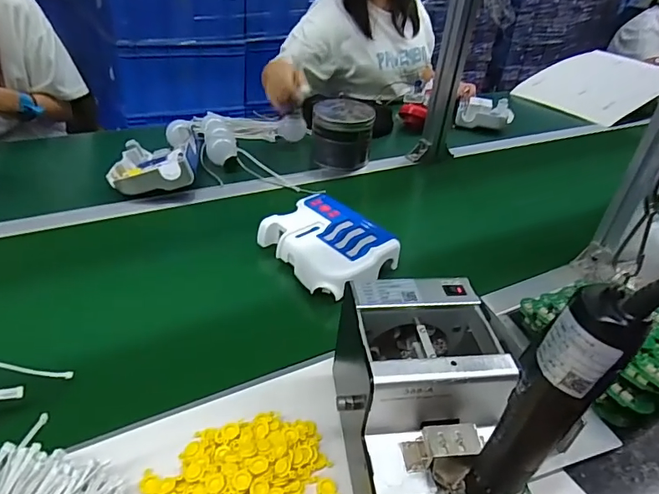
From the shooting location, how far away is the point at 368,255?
0.65m

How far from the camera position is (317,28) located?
1.23 m

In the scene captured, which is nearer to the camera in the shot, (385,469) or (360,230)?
(385,469)

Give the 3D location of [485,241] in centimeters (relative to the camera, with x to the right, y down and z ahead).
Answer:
(33.6, -1.3, 100.3)

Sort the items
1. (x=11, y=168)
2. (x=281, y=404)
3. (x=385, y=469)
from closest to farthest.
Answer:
(x=385, y=469) → (x=281, y=404) → (x=11, y=168)

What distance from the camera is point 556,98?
1457 mm

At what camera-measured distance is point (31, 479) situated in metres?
0.39

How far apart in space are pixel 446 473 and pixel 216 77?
1895 mm

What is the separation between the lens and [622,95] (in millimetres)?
1361

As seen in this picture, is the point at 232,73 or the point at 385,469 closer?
the point at 385,469

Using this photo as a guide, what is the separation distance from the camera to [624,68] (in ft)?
4.67

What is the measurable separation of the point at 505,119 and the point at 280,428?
1.01 m

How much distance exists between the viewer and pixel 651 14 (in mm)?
1790

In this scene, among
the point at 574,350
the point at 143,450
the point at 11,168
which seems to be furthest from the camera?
the point at 11,168

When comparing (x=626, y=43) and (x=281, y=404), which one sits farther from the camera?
(x=626, y=43)

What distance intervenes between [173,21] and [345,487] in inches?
72.46

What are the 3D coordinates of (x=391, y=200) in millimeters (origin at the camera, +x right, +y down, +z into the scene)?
(141, -106, 1055)

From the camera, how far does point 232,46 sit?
6.259ft

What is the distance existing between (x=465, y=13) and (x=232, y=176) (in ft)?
1.77

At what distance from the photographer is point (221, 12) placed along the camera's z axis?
72.17 inches

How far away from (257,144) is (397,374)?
2.767 ft

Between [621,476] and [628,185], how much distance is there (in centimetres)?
41.4

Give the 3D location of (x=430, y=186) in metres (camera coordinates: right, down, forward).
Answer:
(0.229, -0.137, 1.060)
